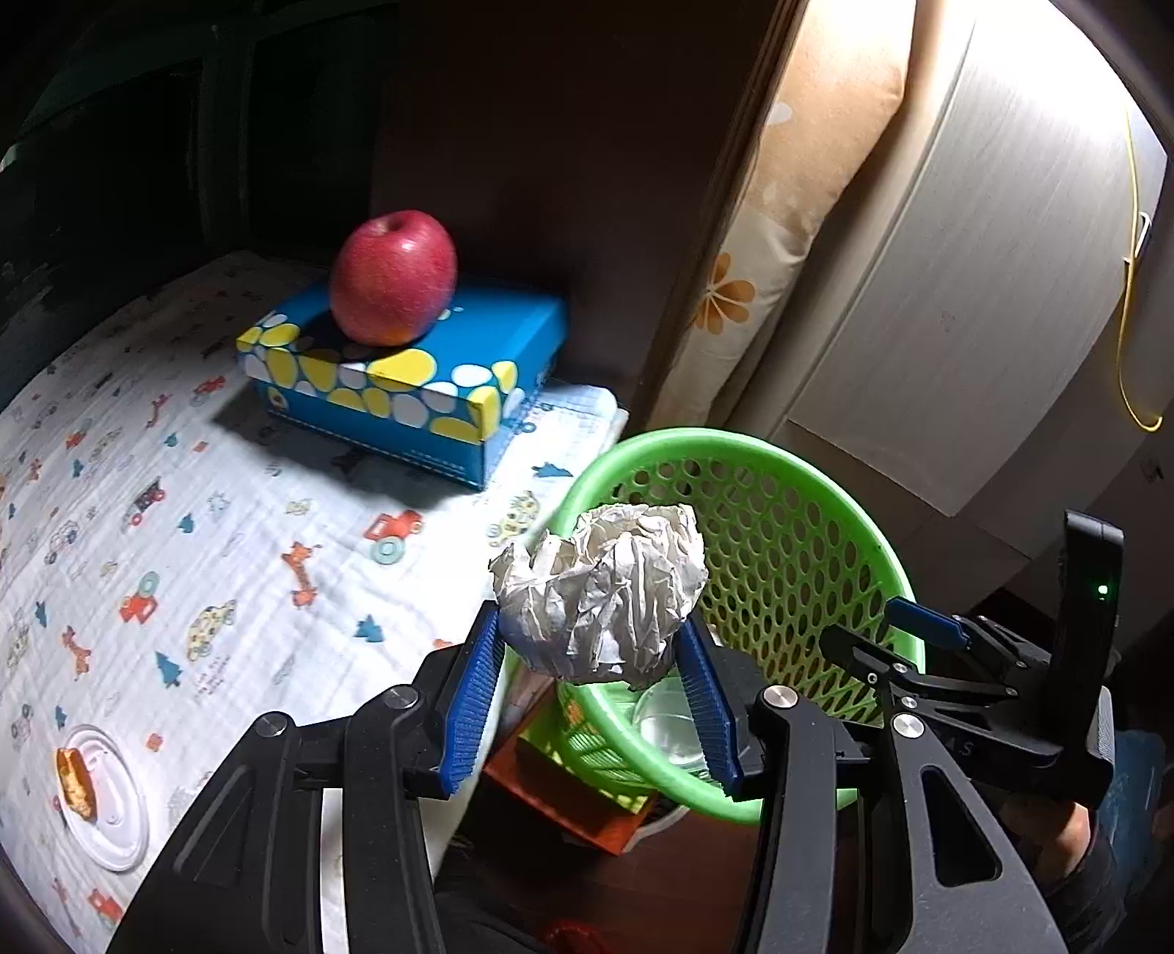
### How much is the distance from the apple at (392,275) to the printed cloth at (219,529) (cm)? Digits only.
21.5

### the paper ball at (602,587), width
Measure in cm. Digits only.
5.1

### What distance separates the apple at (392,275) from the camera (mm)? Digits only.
219

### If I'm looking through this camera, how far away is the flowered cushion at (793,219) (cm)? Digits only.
46.9

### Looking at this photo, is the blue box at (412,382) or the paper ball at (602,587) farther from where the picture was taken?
blue box

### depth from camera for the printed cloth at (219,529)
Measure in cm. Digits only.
24.6

